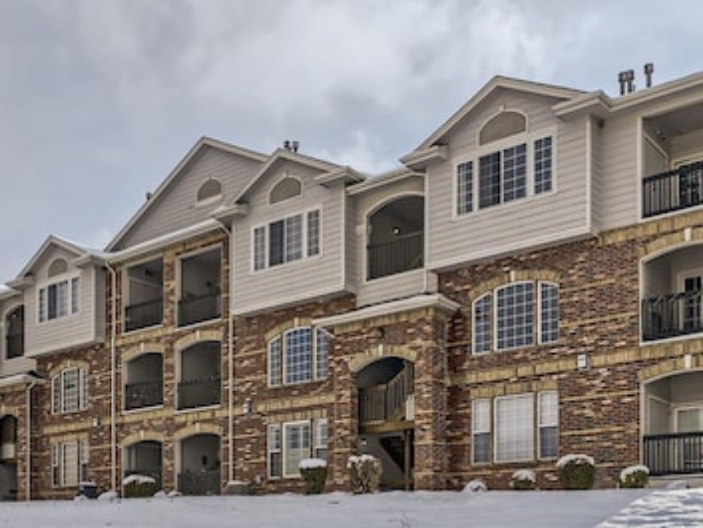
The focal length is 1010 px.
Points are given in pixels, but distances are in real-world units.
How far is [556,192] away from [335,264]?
7.38 metres

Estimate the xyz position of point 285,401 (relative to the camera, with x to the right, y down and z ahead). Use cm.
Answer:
(-194, 406, 2990)

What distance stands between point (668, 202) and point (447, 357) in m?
6.78

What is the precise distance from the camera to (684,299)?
23.7 meters

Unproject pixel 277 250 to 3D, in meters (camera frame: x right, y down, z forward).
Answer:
(-2.25, -0.42, 30.84)

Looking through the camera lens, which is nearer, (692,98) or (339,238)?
(692,98)

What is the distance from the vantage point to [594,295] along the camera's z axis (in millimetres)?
23935

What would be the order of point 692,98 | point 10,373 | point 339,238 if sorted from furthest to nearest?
1. point 10,373
2. point 339,238
3. point 692,98

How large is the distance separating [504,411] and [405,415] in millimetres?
2856

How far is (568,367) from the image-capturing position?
24.1m

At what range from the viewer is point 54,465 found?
38010mm

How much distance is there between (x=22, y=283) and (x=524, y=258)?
889 inches

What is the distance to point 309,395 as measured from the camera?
29227 millimetres

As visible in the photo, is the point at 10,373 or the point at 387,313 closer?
the point at 387,313

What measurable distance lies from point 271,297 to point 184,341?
15.2 ft

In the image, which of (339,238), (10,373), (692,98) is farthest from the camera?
(10,373)

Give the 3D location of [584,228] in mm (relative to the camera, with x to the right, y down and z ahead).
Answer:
(5453, -838, 23690)

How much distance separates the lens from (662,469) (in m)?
22.4

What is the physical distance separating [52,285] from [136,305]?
4.84m

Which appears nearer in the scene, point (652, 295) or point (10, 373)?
point (652, 295)

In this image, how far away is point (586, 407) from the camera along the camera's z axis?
77.5 ft

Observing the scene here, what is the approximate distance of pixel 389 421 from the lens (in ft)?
88.3

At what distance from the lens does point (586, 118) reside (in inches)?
942
